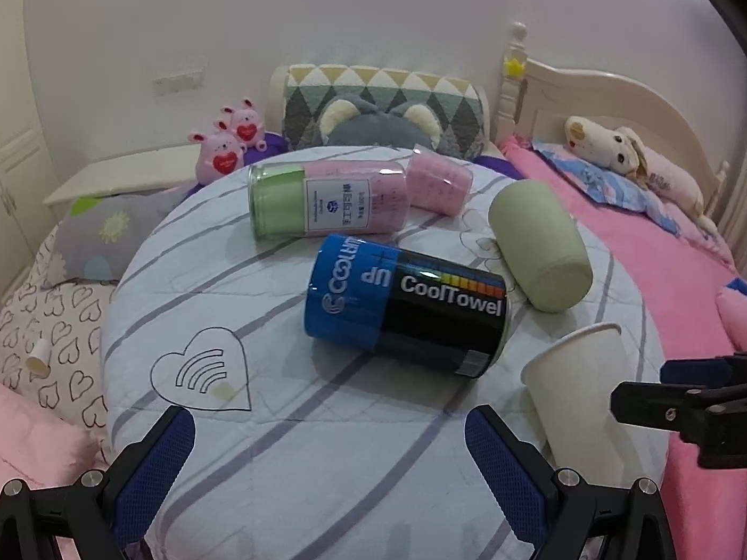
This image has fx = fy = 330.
Reading the photo row by row from the top, which of the white paper cup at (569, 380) or the green roll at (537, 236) would you reach first?
the green roll
If the camera were focused on the green roll, would switching to the white paper cup mean focusing nearer?
yes
Someone says the white paper cup is nearer to the camera than the green roll. Are they right?
yes
